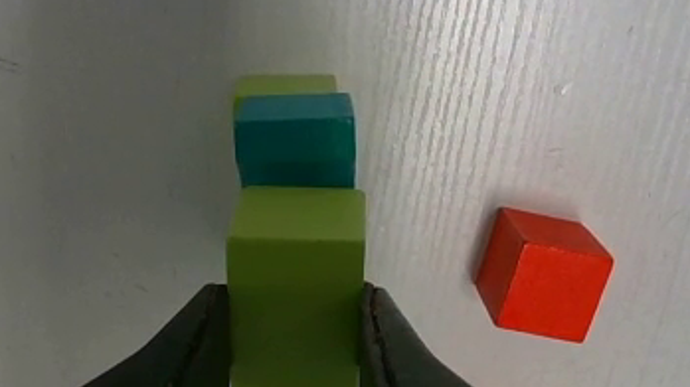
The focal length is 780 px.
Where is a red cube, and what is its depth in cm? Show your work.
Position in the image: (542, 275)
Edge pixels: (481, 258), (601, 292)
Apparent size = √((601 - 481)² + (292 - 258)²) = 125 px
Actual size ≈ 3.3 cm
Distance = focal length · actual size / apparent size = 780 · 3.3 / 125 = 20.6 cm
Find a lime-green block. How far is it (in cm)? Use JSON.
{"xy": [295, 364], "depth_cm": 14.6}
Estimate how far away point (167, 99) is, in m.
0.20
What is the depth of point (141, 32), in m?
0.20
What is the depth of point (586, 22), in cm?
19.6
